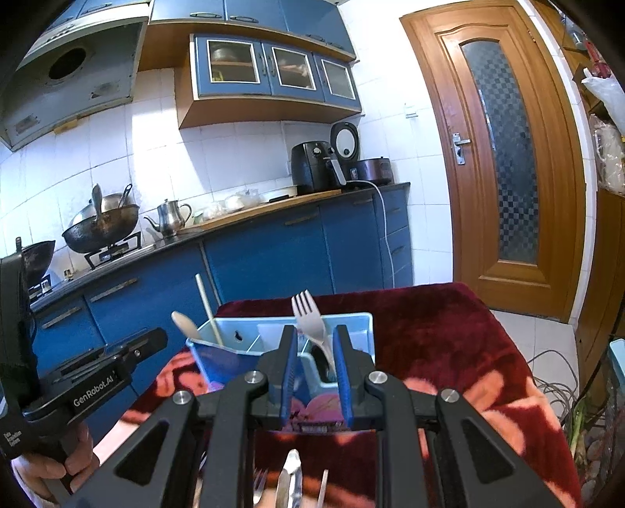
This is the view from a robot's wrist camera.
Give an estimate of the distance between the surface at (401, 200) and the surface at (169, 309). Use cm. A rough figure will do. 132 cm
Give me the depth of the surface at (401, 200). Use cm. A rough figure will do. 134 cm
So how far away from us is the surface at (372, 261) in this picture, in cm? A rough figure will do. 118 cm
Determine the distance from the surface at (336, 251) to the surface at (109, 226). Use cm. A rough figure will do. 86 cm
